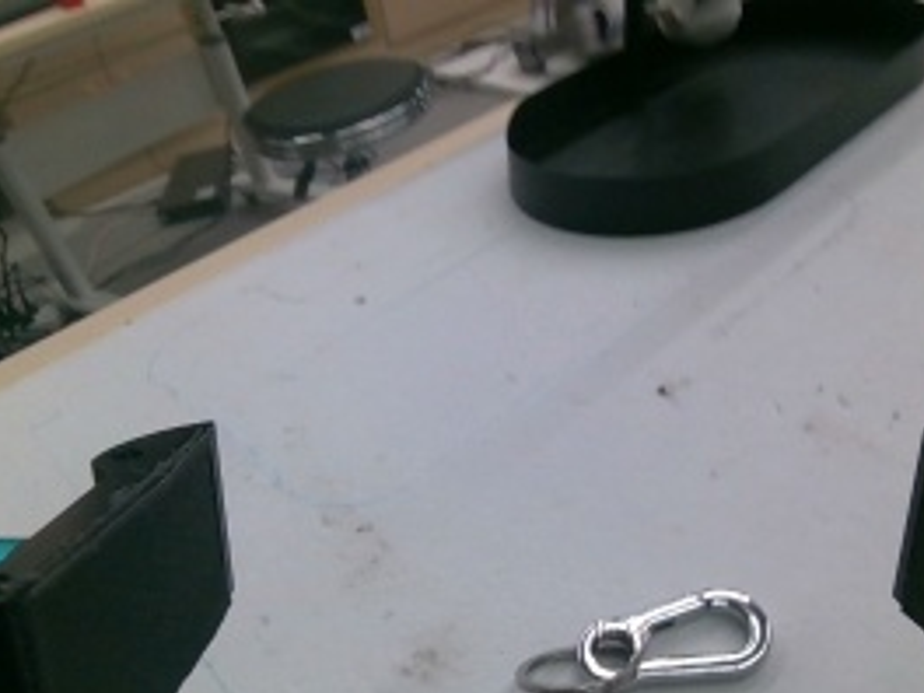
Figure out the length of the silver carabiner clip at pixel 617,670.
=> 2.4 inches
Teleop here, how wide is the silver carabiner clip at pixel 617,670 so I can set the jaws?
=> 0.7 inches
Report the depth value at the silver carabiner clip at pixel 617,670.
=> 7.4 inches
